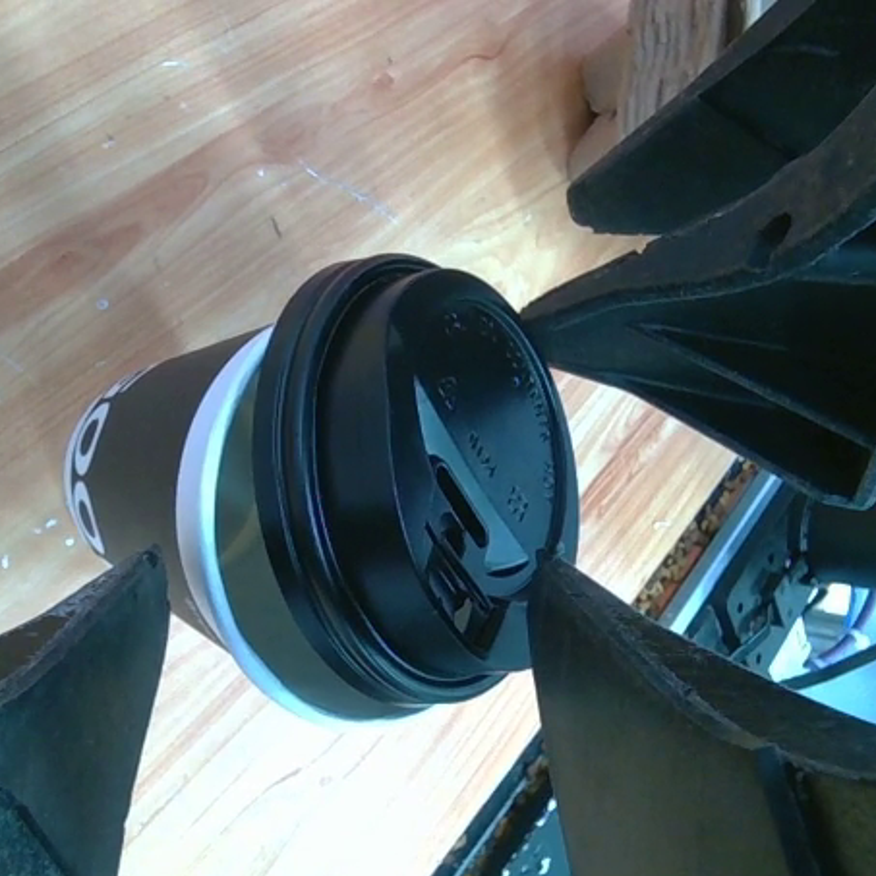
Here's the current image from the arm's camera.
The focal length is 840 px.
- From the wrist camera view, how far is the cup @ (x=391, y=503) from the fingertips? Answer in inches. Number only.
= 0.9
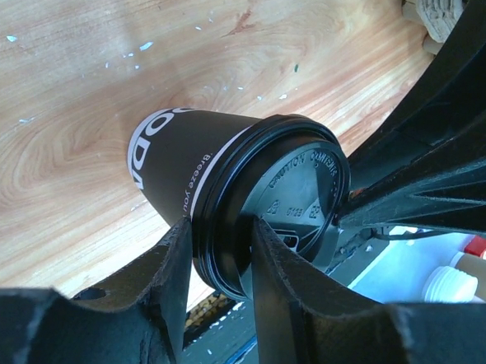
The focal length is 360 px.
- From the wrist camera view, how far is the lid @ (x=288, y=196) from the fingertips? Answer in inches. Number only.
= 1.2
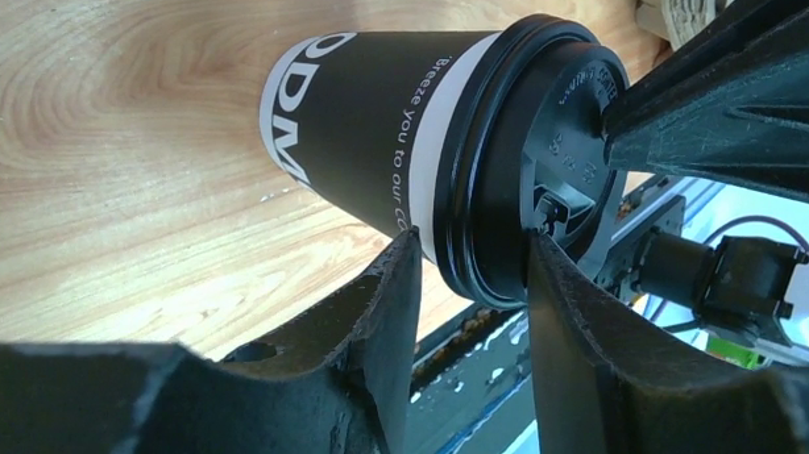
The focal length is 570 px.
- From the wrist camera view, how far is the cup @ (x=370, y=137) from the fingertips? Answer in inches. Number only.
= 1.7
